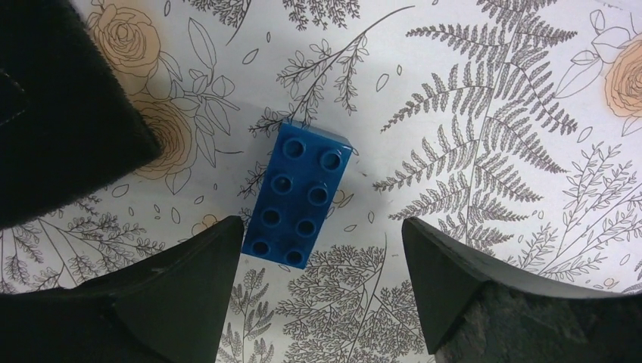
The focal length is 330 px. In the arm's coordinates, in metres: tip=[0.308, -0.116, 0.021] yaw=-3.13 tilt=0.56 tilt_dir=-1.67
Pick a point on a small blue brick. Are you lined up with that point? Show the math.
Small blue brick: pixel (310, 153)
Going straight down, the gripper lands at: (322, 225)
Offset right in the picture: about -0.005 m
Offset up in the picture: about 0.033 m
Picture right, in the arm's axes = (cos(yaw), sin(yaw)) = (cos(-3.13), sin(-3.13)) = (-1.000, -0.012)
Picture up, in the arm's axes = (-sin(yaw), cos(yaw)) = (0.012, -1.000)
Move = offset right * picture right + offset up * picture up = -0.005 * (-1.000, -0.012) + 0.033 * (0.012, -1.000) = (0.005, -0.033) m
Goal = tip + move = (0.308, -0.116) + (0.005, -0.033) = (0.313, -0.149) m
Length of the move = sqrt(0.005^2 + (-0.033)^2) = 0.033 m
Lined up (within 0.02 m)? 0.033 >= 0.02, so no
